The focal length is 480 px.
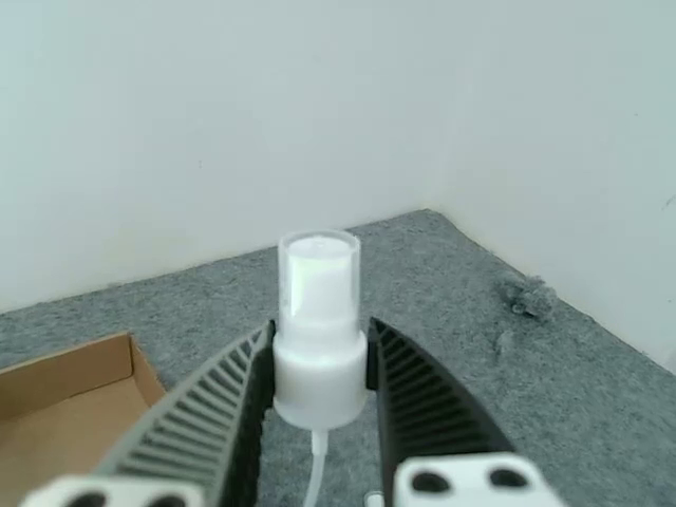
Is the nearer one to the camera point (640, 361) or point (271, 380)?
point (271, 380)

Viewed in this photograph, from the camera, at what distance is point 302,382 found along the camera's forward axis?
11.8 cm

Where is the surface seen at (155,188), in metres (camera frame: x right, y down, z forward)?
(-0.191, -0.072, 0.506)

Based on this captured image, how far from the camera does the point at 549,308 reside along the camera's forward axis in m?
0.611

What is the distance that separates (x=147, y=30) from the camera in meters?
0.416

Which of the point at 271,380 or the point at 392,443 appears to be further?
the point at 271,380

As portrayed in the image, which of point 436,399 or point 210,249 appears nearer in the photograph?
point 436,399

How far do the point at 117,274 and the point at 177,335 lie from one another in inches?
4.30

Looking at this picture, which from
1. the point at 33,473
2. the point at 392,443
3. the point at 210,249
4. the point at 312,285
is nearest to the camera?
the point at 392,443

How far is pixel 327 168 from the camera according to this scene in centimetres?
65.2

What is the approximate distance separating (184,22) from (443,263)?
0.467 m

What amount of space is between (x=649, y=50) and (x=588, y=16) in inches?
3.30

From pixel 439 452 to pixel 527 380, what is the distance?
510 mm

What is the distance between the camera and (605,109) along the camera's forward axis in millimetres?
598

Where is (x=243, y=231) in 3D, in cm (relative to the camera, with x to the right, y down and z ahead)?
(-12.1, -3.1, 61.9)

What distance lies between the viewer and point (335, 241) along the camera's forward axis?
117mm

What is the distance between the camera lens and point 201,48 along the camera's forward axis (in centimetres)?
45.3

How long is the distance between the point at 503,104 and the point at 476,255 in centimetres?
22.9

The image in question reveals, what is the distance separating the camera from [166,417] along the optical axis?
9.0cm

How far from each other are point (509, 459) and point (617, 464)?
49.2 cm

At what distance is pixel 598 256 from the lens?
0.652m

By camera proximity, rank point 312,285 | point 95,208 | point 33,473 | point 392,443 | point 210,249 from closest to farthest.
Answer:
point 392,443
point 312,285
point 33,473
point 95,208
point 210,249

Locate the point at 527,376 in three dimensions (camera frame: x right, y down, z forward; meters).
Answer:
(0.218, 0.137, 0.545)
